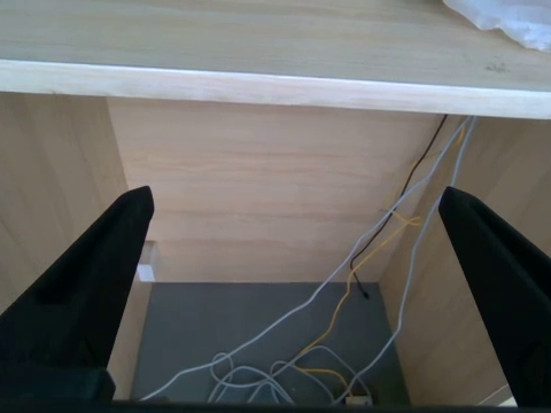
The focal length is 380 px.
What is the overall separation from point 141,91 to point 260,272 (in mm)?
979

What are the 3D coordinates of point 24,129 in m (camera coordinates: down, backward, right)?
(-0.095, -0.457, -0.308)

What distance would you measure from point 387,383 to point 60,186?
957 millimetres

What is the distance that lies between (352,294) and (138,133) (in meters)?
0.80

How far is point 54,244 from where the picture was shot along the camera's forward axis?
1.732ft

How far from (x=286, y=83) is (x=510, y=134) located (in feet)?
2.05

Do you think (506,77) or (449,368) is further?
(449,368)

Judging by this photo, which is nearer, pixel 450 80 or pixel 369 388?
pixel 450 80

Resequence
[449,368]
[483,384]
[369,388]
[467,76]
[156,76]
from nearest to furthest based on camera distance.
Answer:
1. [156,76]
2. [467,76]
3. [483,384]
4. [449,368]
5. [369,388]

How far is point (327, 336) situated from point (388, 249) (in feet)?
1.03

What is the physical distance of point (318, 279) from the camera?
47.69 inches

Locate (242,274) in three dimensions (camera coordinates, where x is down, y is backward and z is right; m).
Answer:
(0.213, -1.160, -0.103)

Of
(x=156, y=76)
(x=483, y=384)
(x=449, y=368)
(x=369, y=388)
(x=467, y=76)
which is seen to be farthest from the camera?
(x=369, y=388)

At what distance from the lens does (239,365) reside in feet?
3.38

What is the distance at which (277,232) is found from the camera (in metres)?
1.03

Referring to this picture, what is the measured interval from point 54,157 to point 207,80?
0.41 meters

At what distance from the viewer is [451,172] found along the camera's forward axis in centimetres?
84.5

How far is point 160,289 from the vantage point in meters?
1.13

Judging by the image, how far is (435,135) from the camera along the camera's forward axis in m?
0.83

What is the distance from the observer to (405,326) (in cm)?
105.4

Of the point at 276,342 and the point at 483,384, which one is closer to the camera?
the point at 483,384

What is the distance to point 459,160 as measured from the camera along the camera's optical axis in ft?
2.69

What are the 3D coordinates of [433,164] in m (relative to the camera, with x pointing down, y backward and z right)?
(-0.097, -0.887, 0.367)
